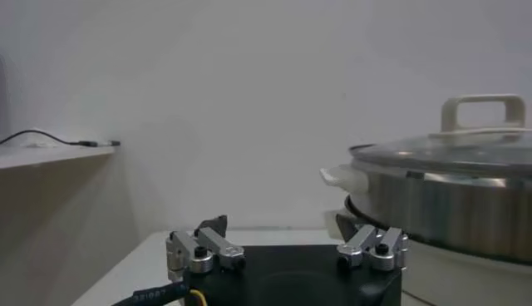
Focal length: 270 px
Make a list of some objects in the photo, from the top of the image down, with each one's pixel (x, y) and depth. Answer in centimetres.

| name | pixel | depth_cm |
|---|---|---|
| white shelf | [10, 157] | 41.3 |
| silver electric cooking pot | [455, 188] | 21.6 |

